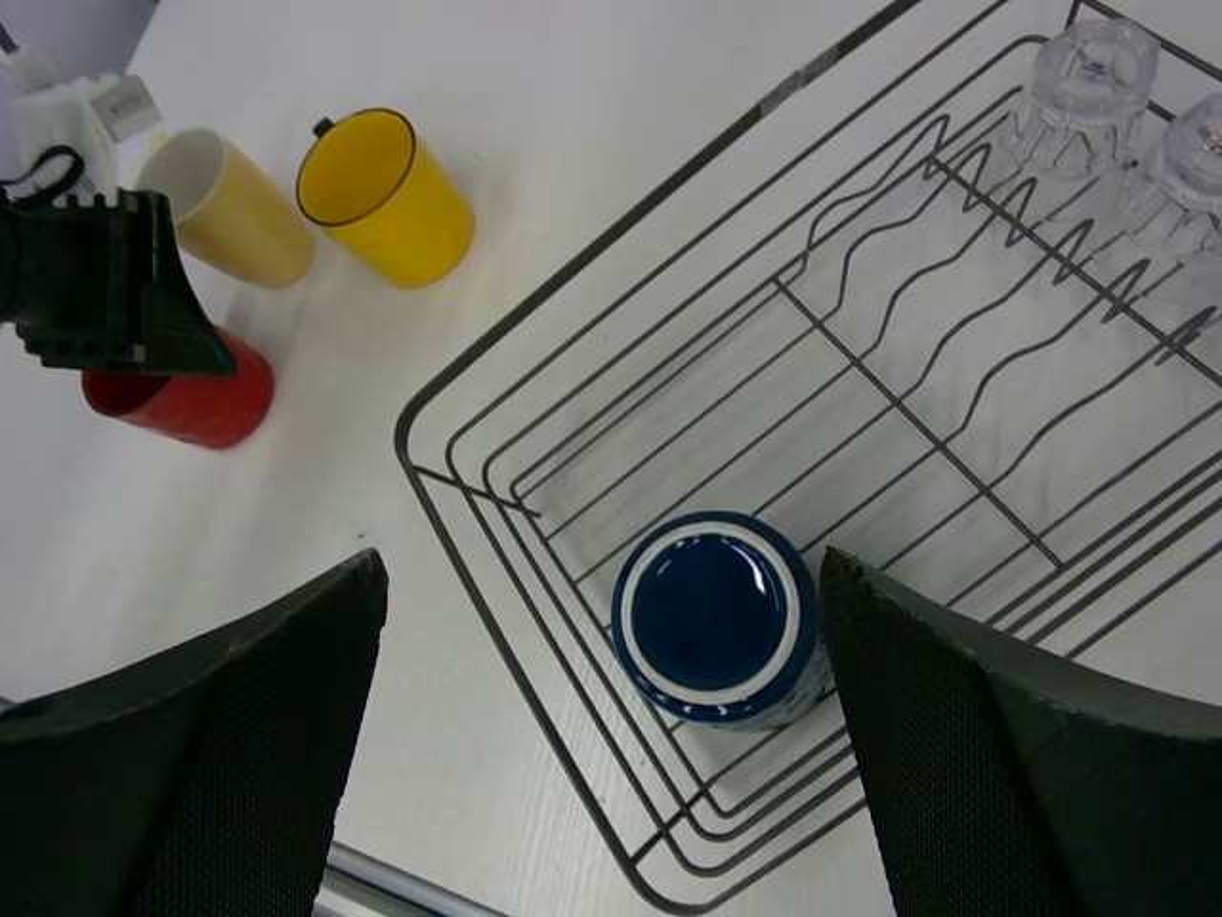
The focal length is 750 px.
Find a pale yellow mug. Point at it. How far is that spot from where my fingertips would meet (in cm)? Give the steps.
Where the fingertips would meet: pixel (597, 564), depth ≈ 14.9 cm
Pale yellow mug: pixel (235, 220), depth ≈ 50.0 cm
Ahead = object depth − fingertip depth = 50.0 − 14.9 = 35.1 cm
Right of the fingertips ≈ -24.9 cm
Down from the fingertips ≈ -18.3 cm
Distance = √(ahead² + right² + down²) = √(35.1² + (-24.9)² + (-18.3)²) = 46.8 cm
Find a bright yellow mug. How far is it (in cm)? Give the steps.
Location: (388, 199)
Edges: (317, 137), (463, 254)
Apparent size = √((463 − 317)² + (254 − 137)²) = 187 px
Physical size ≈ 11.8 cm
Distance from the camera = focal length × physical size / apparent size = 750 × 11.8 / 187 = 47.3 cm
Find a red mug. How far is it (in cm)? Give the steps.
Location: (214, 411)
Edges: (122, 420), (271, 372)
Apparent size = √((271 − 122)² + (420 − 372)²) = 157 px
Physical size ≈ 10.1 cm
Distance from the camera = focal length × physical size / apparent size = 750 × 10.1 / 157 = 48.2 cm
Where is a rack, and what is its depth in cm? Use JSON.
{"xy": [948, 386], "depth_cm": 39.0}
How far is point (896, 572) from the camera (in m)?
0.372
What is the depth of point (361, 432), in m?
0.507
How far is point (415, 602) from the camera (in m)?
0.453
